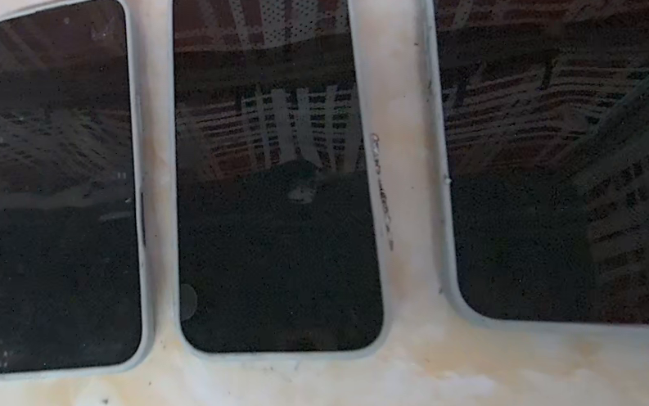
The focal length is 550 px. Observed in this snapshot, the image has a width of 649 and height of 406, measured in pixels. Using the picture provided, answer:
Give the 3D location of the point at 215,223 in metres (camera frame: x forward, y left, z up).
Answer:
(0.201, 0.040, -0.007)

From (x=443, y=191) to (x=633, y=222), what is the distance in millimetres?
54

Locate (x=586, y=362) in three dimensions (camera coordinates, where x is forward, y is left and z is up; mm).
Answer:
(208, -77, -47)

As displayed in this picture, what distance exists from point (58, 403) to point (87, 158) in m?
0.090

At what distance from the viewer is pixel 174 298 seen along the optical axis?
204 millimetres

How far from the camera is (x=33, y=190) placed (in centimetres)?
20.1

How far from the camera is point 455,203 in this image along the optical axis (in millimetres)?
208

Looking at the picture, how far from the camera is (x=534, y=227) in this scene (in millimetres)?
207

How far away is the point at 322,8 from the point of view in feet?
0.733

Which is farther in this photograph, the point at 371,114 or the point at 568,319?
the point at 371,114

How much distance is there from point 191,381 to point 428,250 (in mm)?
95

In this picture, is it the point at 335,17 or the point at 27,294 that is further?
the point at 335,17

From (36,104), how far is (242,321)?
0.121 metres

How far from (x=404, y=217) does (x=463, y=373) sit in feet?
0.170

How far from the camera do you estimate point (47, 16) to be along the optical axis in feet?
0.719

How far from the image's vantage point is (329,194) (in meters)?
0.206

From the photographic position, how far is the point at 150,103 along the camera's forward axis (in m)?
0.224

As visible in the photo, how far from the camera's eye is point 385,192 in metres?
0.218

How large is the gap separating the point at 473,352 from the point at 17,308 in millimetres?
163

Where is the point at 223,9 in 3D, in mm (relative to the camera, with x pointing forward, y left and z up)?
(223, 41, 74)
